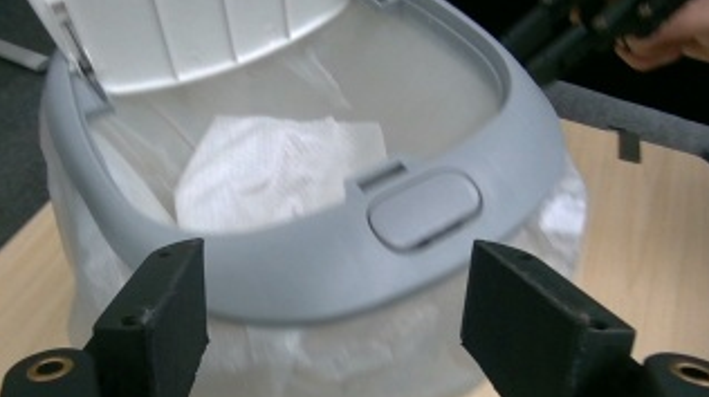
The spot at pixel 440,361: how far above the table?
8.2 inches

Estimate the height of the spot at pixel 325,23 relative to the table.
8.9 inches

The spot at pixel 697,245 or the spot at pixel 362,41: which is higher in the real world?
The spot at pixel 362,41

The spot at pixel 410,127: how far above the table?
7.9 inches

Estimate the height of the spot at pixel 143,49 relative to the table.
9.6 inches

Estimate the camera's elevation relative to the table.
14.6 inches

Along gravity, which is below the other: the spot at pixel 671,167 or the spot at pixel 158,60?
The spot at pixel 671,167

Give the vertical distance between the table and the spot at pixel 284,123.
7.3 inches

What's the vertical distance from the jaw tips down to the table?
10.8 inches

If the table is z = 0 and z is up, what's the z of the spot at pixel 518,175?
9.7 inches

